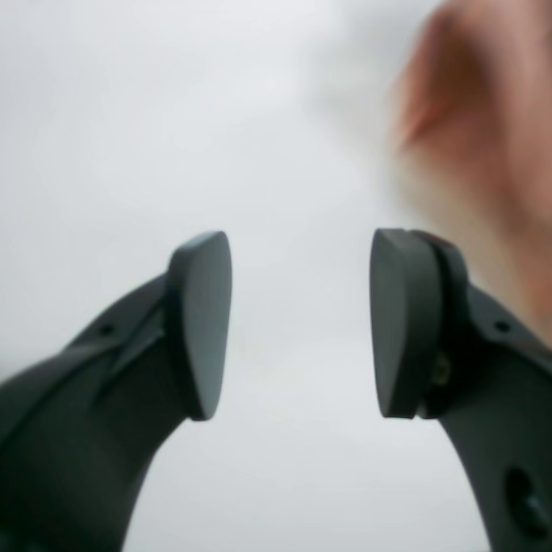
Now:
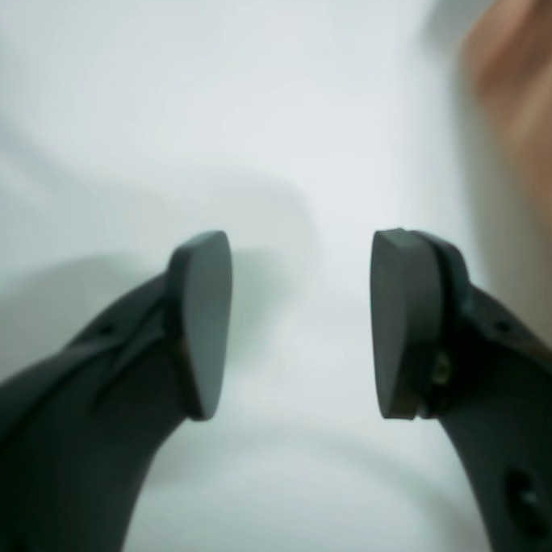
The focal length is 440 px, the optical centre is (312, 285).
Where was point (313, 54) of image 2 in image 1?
out of view
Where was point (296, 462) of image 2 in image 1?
[285, 248]
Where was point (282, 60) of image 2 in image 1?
out of view
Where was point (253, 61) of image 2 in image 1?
out of view
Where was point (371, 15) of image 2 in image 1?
out of view
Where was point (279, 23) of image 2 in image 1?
out of view
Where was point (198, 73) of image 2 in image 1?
out of view
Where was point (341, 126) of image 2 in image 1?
[346, 17]
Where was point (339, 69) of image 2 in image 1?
out of view
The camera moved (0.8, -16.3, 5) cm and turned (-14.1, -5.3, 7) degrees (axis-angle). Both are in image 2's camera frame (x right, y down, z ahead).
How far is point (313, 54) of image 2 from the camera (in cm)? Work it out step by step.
In image 1: out of view, so can't triangulate
Depth by eye ≈ 16.0 cm
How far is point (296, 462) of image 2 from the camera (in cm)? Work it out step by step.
In image 1: (285, 248)
Lens distortion: small
With the camera's turn undone = (285, 248) rotated by (14.1, 5.3, -7) degrees = (314, 136)
Shift in y = 136 − 462 = -326 px
Pixels from centre = 136 − 285 = -149 px
Depth = (focal length × move down − pixels from centre × move ahead) ÷ shift = (440 × (-16.3) − (-149) × 5) ÷ (-326) = (-7172 − (-745)) ÷ (-326) = -6427 ÷ (-326) = 19.7 cm
